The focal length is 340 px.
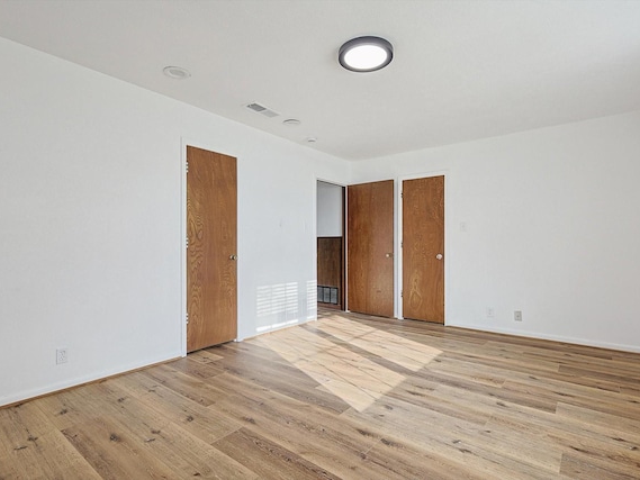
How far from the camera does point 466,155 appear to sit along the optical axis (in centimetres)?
470

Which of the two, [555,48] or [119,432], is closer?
[119,432]

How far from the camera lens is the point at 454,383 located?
2.76 m

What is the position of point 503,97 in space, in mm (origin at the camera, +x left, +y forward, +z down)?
(-1746, 3280, -1363)

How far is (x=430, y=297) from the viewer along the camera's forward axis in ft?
16.2

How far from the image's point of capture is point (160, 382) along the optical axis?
9.12ft

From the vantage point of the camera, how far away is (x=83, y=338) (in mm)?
2717

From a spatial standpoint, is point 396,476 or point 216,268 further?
point 216,268

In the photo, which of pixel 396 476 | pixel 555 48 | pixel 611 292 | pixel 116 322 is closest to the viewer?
pixel 396 476

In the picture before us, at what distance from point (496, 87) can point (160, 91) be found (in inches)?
120

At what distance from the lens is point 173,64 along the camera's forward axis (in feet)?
8.81

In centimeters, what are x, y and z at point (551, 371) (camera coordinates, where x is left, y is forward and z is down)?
(-204, 304, 116)

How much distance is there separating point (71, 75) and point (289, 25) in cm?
182

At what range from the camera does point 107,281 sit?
2.86 m

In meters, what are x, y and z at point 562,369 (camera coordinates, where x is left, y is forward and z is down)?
(-2.18, 3.10, 1.16)

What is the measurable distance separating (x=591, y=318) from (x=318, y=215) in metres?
4.13

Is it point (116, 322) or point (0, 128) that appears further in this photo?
point (116, 322)

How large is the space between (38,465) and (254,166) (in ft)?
10.6

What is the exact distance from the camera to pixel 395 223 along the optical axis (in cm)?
530

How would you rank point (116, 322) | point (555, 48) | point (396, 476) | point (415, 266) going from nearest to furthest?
point (396, 476), point (555, 48), point (116, 322), point (415, 266)

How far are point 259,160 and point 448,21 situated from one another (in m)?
2.62

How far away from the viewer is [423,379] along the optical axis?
2850 millimetres

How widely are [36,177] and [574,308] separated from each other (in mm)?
5314
